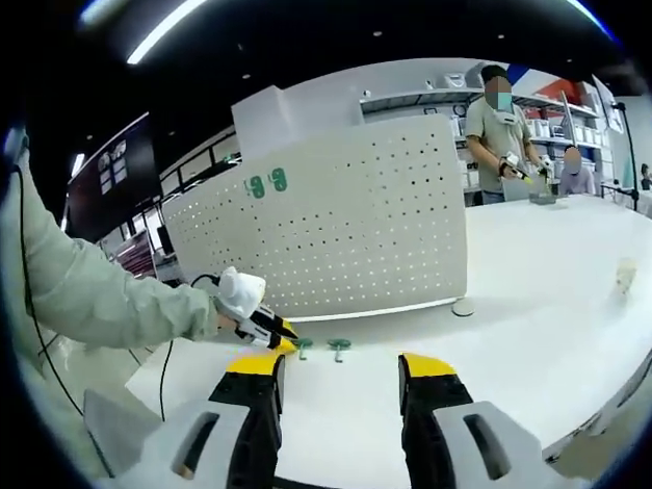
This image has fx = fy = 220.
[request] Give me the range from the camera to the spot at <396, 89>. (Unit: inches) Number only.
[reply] 88.1
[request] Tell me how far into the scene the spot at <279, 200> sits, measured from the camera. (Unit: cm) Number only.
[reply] 40.5
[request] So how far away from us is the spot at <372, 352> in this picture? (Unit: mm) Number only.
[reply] 342
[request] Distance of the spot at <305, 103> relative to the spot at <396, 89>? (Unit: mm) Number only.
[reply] 1231
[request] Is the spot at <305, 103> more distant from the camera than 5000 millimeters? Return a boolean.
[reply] False
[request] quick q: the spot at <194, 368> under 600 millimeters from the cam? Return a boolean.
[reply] True
